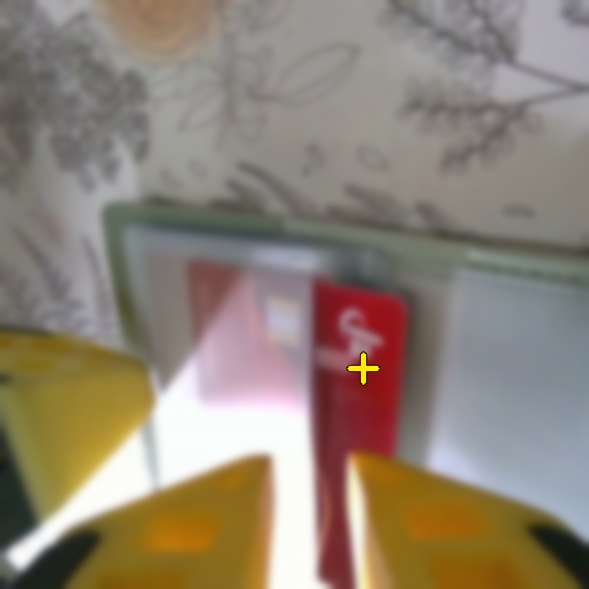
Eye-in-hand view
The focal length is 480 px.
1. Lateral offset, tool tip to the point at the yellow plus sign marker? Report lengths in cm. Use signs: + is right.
1.1
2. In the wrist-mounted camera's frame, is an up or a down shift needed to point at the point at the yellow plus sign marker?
up
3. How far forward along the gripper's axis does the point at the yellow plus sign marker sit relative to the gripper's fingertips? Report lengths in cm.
1.4
